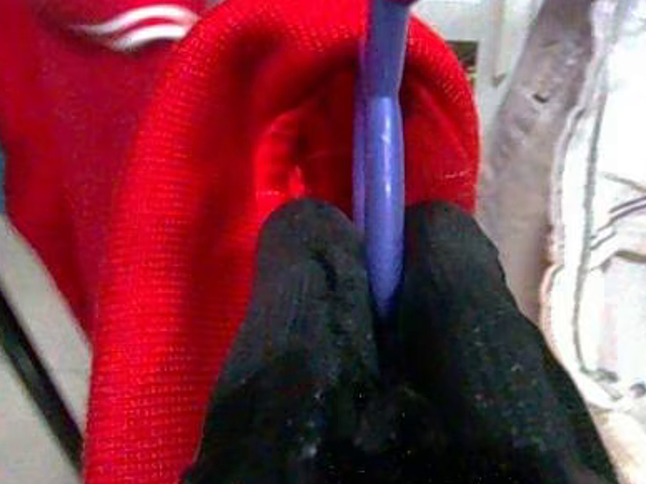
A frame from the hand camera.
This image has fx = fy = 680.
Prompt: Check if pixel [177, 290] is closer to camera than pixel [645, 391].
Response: Yes.

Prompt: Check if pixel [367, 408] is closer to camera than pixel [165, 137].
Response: Yes.

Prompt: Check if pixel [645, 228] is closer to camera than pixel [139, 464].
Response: No.

